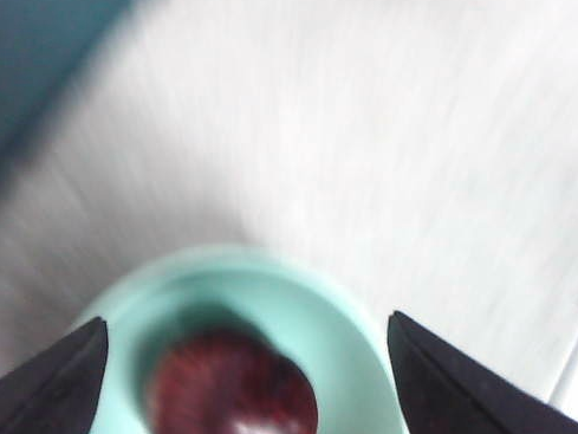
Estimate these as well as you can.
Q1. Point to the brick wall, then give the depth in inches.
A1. I don't see a brick wall.

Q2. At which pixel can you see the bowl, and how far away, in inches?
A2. x=336, y=324, 8.0 inches

